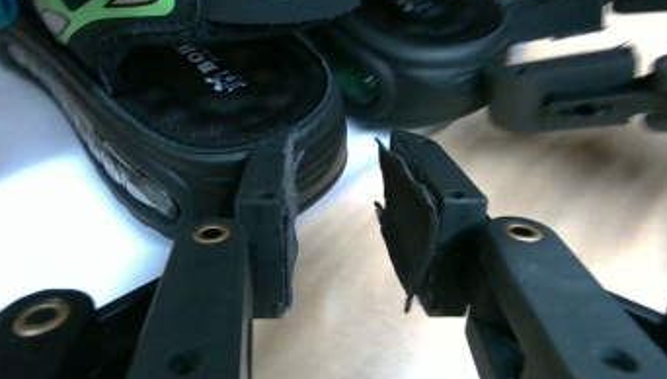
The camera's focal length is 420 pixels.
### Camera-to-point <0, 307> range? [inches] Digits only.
4.0

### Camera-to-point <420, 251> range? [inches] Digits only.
3.4

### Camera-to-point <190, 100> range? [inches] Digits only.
4.3

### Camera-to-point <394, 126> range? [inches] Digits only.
6.3

